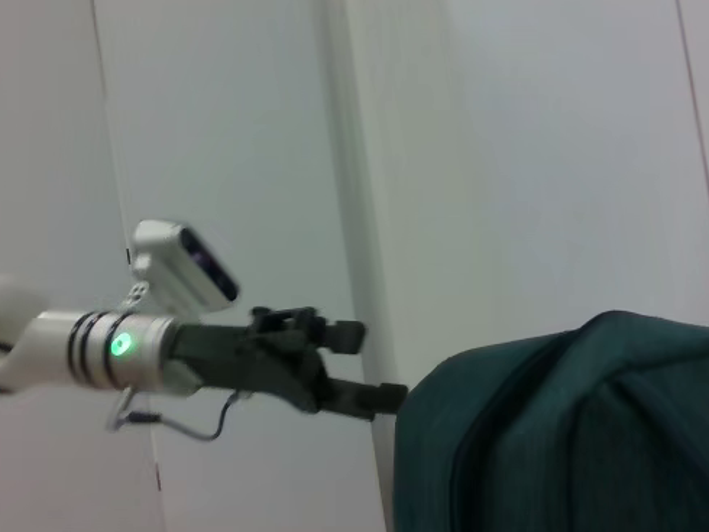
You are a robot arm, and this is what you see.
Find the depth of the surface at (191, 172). approximately 1.42 meters
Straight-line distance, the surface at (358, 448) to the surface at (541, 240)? approximately 0.59 meters
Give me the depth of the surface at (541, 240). approximately 0.95 meters
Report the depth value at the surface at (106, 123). approximately 1.38 meters
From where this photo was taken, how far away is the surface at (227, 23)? approximately 1.46 meters
